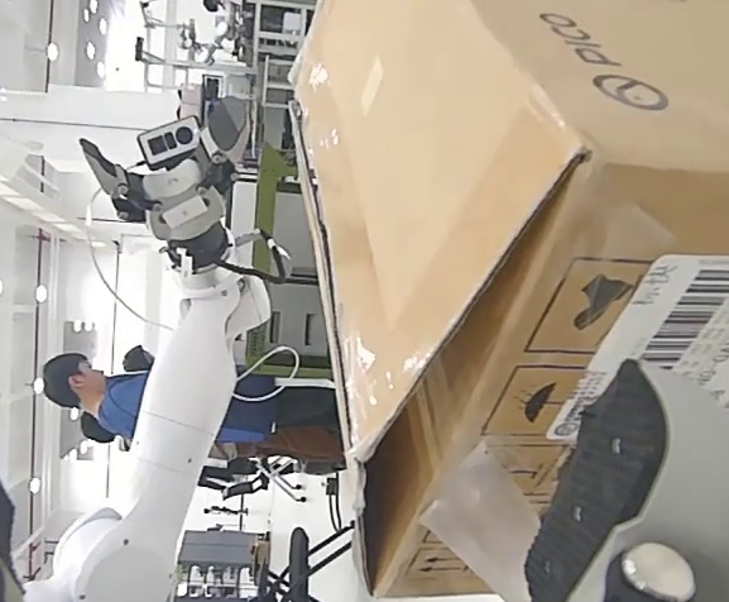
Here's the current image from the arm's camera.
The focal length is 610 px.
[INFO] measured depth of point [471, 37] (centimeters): 18.6
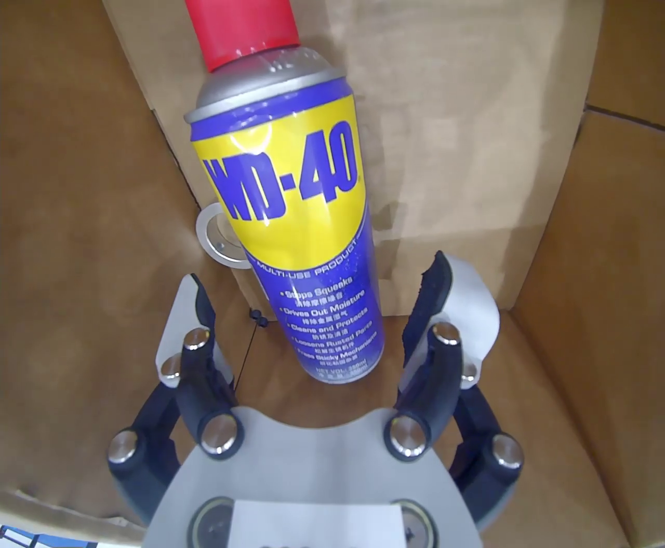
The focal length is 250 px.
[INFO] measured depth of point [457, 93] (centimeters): 11.1
